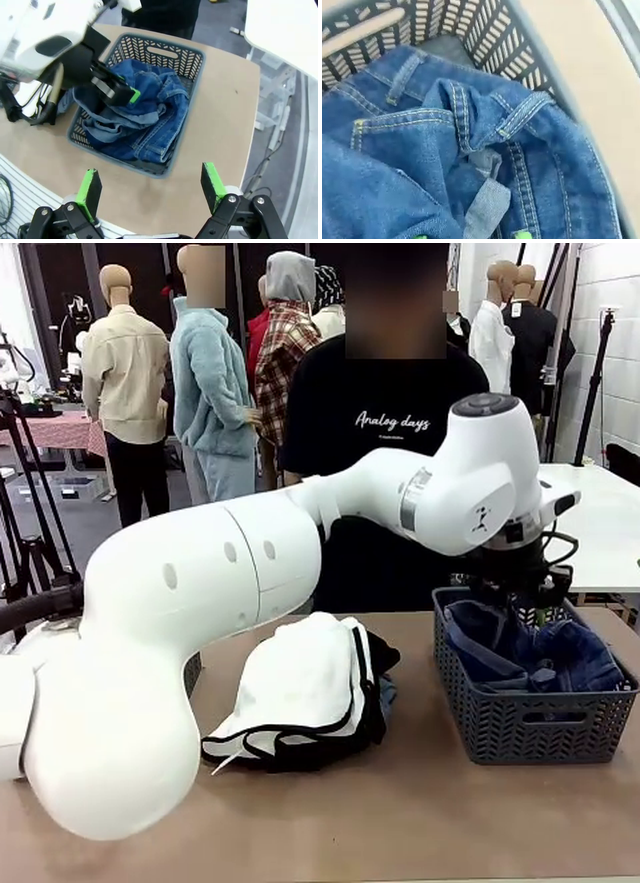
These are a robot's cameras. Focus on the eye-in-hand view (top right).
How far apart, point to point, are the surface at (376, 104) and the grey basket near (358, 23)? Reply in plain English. I get 3.3 in.
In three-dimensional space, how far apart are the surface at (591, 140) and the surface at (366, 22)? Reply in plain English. Close to 7.7 in.
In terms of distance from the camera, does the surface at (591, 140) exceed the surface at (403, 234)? yes
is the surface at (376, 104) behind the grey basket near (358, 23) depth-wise yes
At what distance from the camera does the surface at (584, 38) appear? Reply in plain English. Estimated at 15.3 in.
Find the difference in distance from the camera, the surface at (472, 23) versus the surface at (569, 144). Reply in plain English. The surface at (472, 23) is farther by 3.0 in.
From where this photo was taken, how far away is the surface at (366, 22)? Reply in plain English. It's roughly 9.5 in from the lens.
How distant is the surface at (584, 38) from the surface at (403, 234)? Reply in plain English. I'd say 13.2 in.
